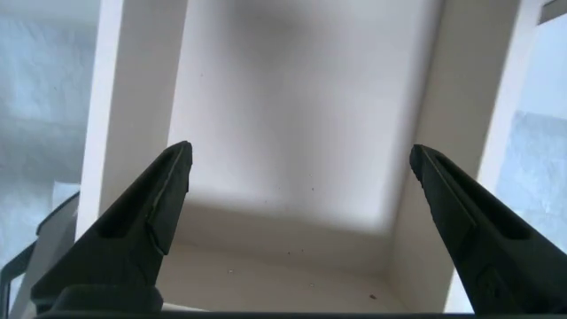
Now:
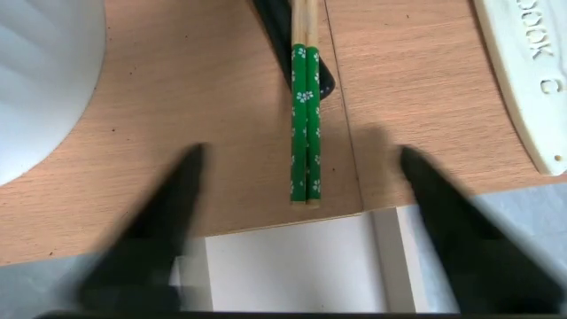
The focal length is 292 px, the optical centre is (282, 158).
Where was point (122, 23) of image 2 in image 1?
out of view
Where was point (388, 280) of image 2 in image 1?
[398, 182]
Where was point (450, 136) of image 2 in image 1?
out of view
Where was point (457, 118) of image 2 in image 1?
out of view
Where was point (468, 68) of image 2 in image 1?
out of view
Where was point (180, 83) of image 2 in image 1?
out of view
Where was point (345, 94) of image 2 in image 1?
out of view
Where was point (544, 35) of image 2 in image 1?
out of view
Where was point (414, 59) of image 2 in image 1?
out of view
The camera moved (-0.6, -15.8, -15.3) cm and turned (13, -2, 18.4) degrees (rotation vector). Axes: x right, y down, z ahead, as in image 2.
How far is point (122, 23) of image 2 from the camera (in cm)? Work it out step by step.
In image 1: out of view, so can't triangulate
Estimated depth ~ 16.7 cm
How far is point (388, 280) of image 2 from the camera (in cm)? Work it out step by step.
In image 1: (398, 182)
Lens distortion: small
Without the rotation = (398, 182) rotated by (-13, 2, -18.4) degrees = (426, 209)
Shift in y = 209 - 280 = -71 px
Pixels from centre = 209 - 158 = 51 px
Depth = (focal length * move down - pixels from centre * move ahead) / shift = (292 * (-15.8) - 51 * (-15.3)) / (-71) = (-4613.6 - (-780.3)) / (-71) = -3833.3 / (-71) = 54.0 cm
